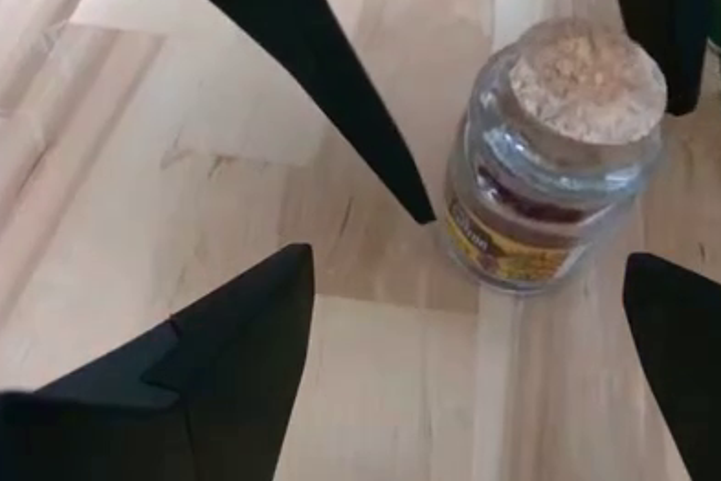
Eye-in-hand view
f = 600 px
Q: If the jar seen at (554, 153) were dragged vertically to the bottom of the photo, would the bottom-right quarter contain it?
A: yes
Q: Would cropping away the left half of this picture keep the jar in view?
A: yes
